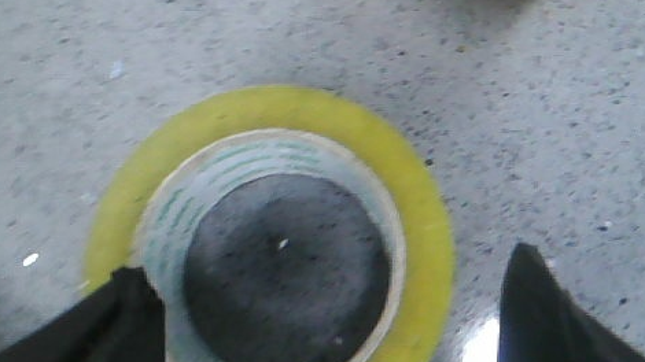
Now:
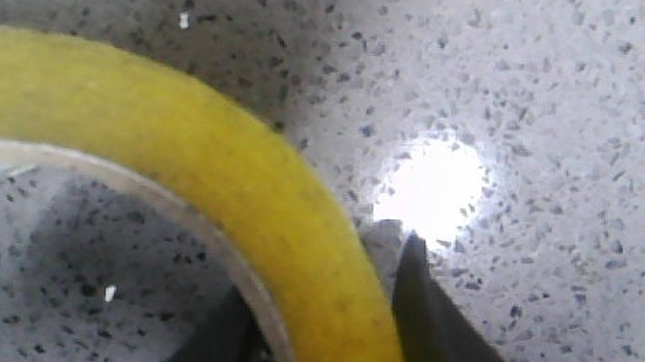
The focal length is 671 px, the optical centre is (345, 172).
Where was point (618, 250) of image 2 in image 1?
[573, 236]
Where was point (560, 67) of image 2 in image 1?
[537, 133]
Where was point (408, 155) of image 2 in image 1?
[450, 176]
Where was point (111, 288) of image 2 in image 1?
[285, 240]
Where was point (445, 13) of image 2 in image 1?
[472, 102]
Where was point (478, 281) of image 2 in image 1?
[490, 249]
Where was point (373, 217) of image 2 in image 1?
hidden
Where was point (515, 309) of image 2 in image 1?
hidden
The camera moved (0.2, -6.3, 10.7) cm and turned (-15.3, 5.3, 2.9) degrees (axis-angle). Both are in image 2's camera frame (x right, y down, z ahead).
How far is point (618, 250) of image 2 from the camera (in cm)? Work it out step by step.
In image 1: (573, 236)
Lens distortion: small
Corrected for the turn = (573, 236) rotated by (15.3, -5.3, -2.9) degrees = (506, 46)
Shift in y = 46 - 250 = -204 px
Pixels from centre = 46 - 172 = -126 px
Depth = (focal length * move down - pixels from centre * move ahead) / shift = (671 * (-6.3) - (-126) * 10.7) / (-204) = (-4227.3 - (-1348.2)) / (-204) = -2879.1 / (-204) = 14.1 cm
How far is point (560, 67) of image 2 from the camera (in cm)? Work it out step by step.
In image 1: (537, 133)
Lens distortion: small
Corrected for the turn = (537, 133) rotated by (15.3, -5.3, -2.9) degrees = (473, -60)
Shift in y = -60 - 67 = -127 px
Pixels from centre = -60 - 172 = -232 px
Depth = (focal length * move down - pixels from centre * move ahead) / shift = (671 * (-6.3) - (-232) * 10.7) / (-127) = (-4227.3 - (-2482.4)) / (-127) = -1744.9 / (-127) = 13.7 cm
